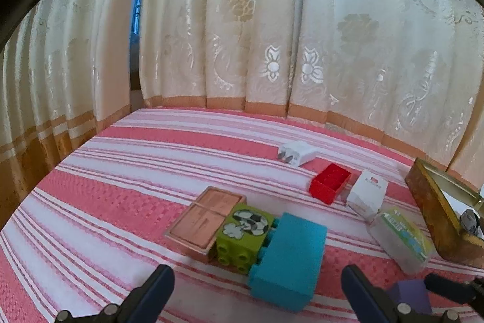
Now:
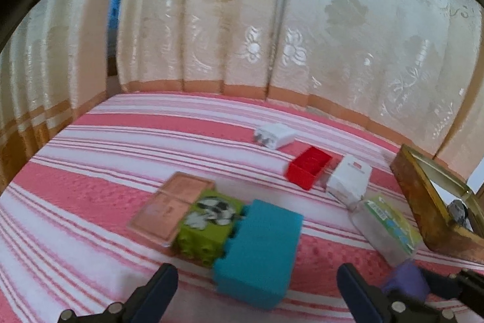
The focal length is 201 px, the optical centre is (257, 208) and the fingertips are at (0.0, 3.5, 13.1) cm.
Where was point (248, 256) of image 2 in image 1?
[280, 263]
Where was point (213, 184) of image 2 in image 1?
[244, 198]
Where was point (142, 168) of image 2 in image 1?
[172, 181]
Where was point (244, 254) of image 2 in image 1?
[275, 261]
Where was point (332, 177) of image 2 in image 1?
[351, 192]
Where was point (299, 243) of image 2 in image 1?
[324, 252]
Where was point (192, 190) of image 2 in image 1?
[225, 203]
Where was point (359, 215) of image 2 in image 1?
[377, 227]
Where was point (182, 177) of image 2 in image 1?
[215, 191]
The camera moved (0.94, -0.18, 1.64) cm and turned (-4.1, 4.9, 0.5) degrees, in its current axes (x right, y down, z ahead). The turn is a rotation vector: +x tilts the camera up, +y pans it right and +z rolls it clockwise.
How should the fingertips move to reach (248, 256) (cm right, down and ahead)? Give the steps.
Match in image 1: (280, 263)
Lens distortion: small
With the camera's turn undone = (280, 263) rotated by (4.1, -4.9, -0.5) degrees = (263, 247)
Parallax in x = 263 - 248 = 15 px
Pixels from centre = 263 - 257 = 6 px
Depth = (focal length * move right - pixels from centre * move ahead) / parallax = (201 * 0.94 - 6 * 1.64) / 15 = (188.94 - 9.84) / 15 = 179.1 / 15 = 11.9 cm
Right of the camera = (x - centre x) * depth / focal length = (248 - 257) * 11.9 / 201 = -0.5 cm
Down from the camera = (y - centre y) * depth / focal length = (256 - 208) * 11.9 / 201 = 2.8 cm
Offset = (right, down, depth) - fingertips = (-0.5, 2.8, 11.9) - (0.0, 3.5, 13.1) = (-0.5, -0.7, -1.2) cm
If I closed now, would that point be between the fingertips? yes
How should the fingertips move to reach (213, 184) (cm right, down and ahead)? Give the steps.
Match in image 1: (244, 198)
Lens distortion: too large to triangulate
Estimated depth: about 16.5 cm
Right of the camera = (x - centre x) * depth / focal length = (213 - 257) * 16.5 / 201 = -3.6 cm
Down from the camera = (y - centre y) * depth / focal length = (184 - 208) * 16.5 / 201 = -2.0 cm
Offset = (right, down, depth) - fingertips = (-3.6, -2.0, 16.5) - (0.0, 3.5, 13.1) = (-3.6, -5.5, 3.4) cm
If I closed now, would that point be between the fingertips? no
